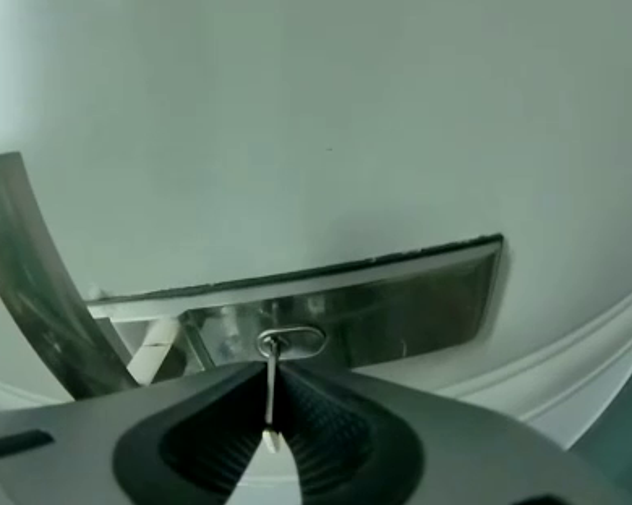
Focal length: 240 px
Give me the depth of the thin metal key near (271,395).
A: 0.061 m B: 0.171 m C: 0.102 m
C: 0.102 m

Give me the depth of the spot at (75,80).
A: 0.039 m B: 0.066 m
B: 0.066 m

Give me the depth of the oval keyhole near (292,343).
A: 0.131 m B: 0.194 m C: 0.088 m D: 0.060 m
A: 0.131 m

Give me the depth of the spot at (68,120).
A: 0.020 m B: 0.031 m C: 0.048 m D: 0.073 m
D: 0.073 m

Give me the depth of the spot at (337,269).
A: 0.121 m B: 0.236 m
A: 0.121 m

Give me the depth of the spot at (187,216).
A: 0.024 m B: 0.102 m C: 0.050 m
B: 0.102 m

Q: distance between the spot at (337,269) and the thin metal key near (271,395)?
A: 0.103 m B: 0.068 m
B: 0.068 m

